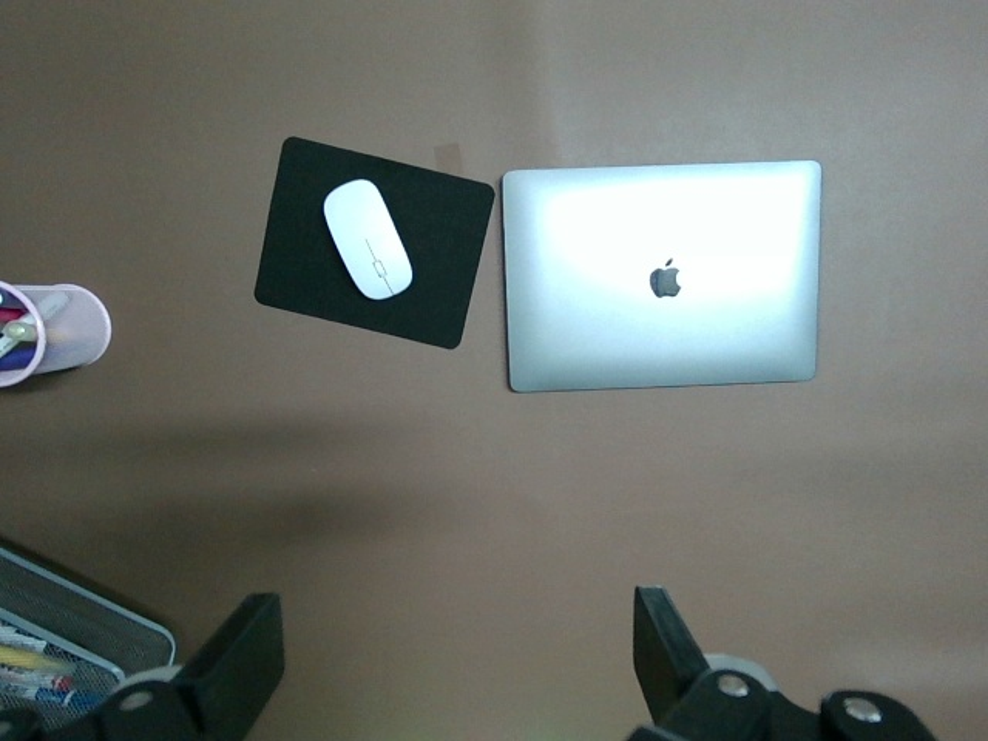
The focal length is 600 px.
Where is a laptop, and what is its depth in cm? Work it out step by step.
Position in the image: (664, 274)
Opposite edges: (507, 281), (817, 271)
Apparent span = √((817 - 507)² + (281 - 271)²) = 310 px
Real span ≈ 30.0 cm
Depth = focal length · real span / apparent span = 600 · 30.0 / 310 = 58.1 cm
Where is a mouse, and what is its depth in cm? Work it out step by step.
Position in the image: (355, 209)
Opposite edges: (343, 184), (391, 297)
Apparent span = √((391 - 343)² + (297 - 184)²) = 123 px
Real span ≈ 11.2 cm
Depth = focal length · real span / apparent span = 600 · 11.2 / 123 = 54.6 cm
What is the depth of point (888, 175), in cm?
56.8
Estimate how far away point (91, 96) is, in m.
0.554
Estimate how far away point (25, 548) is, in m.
0.611
